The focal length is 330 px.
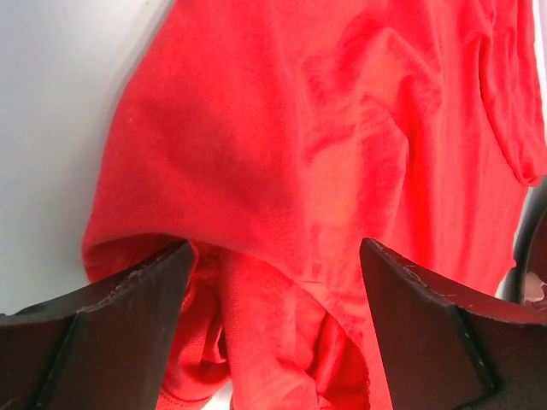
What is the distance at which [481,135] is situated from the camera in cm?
32.0

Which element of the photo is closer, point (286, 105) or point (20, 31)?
point (20, 31)

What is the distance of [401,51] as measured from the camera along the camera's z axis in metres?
0.199

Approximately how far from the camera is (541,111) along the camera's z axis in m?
0.465

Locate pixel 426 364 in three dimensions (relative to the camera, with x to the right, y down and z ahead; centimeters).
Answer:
(3.9, 4.1, 8.4)

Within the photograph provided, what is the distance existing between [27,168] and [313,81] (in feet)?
0.406

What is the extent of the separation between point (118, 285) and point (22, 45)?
0.261 ft

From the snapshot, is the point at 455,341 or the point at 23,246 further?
the point at 23,246

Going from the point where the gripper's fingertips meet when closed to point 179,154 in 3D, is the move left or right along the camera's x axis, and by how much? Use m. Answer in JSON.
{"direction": "left", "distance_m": 0.033}

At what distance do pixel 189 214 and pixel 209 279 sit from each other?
39mm

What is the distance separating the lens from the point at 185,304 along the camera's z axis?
0.457ft

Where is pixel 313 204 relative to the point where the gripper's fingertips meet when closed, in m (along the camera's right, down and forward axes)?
(0.022, -0.018, 0.026)

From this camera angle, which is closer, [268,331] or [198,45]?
[198,45]

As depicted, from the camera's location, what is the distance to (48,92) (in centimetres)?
10.6

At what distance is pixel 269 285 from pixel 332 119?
3.65 inches

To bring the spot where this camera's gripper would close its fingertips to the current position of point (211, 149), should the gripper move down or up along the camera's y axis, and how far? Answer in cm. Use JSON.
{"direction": "up", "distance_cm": 3.9}

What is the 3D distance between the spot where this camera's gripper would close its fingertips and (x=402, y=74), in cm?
14.4

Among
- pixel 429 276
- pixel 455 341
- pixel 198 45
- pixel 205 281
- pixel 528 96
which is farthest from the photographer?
pixel 528 96

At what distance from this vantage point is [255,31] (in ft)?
0.426

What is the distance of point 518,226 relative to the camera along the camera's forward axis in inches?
20.74

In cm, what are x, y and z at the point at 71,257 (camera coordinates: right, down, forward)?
(-7.4, 1.9, 11.8)

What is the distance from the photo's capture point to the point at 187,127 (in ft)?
0.400

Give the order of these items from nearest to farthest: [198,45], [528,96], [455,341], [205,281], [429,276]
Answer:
[455,341]
[429,276]
[198,45]
[205,281]
[528,96]

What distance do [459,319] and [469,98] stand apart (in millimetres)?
290

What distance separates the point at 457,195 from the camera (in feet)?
1.053

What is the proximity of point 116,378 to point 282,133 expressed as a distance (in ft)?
0.335

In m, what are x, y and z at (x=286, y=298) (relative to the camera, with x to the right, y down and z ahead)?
(0.005, 0.043, 0.150)
